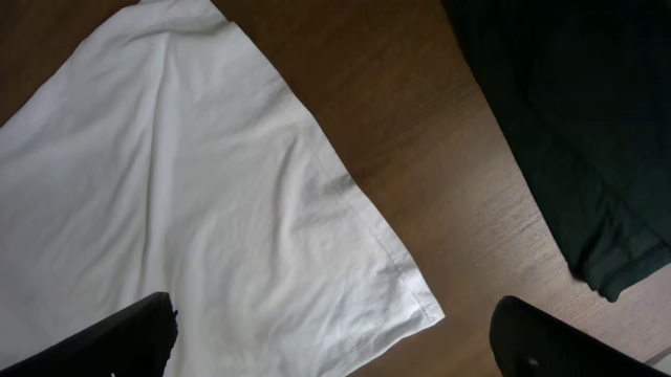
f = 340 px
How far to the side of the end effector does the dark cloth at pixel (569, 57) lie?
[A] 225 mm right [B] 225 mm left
A
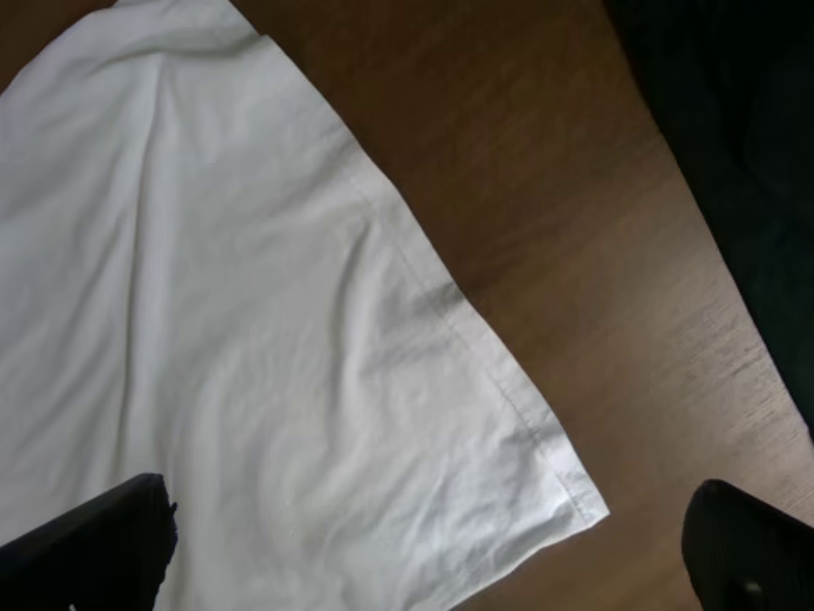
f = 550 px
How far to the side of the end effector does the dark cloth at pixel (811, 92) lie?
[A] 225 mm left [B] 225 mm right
B
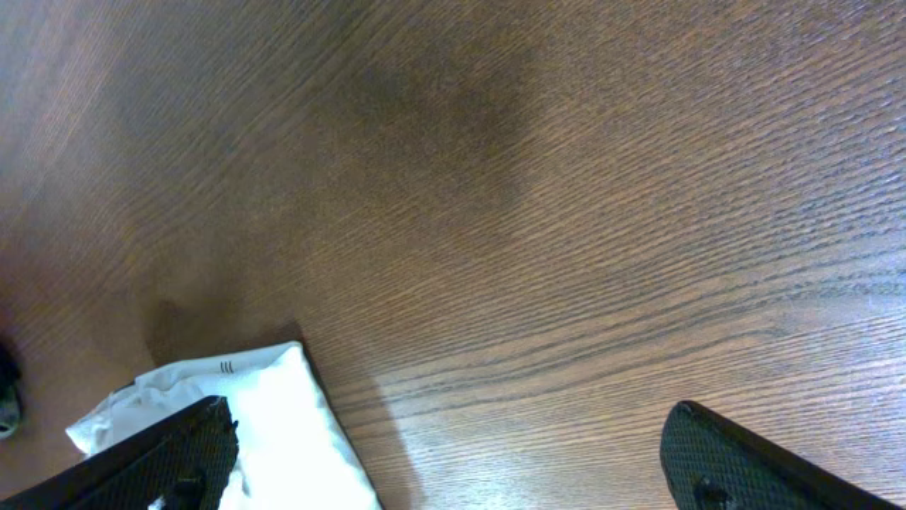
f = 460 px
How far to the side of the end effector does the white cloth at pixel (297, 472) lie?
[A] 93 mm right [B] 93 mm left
B
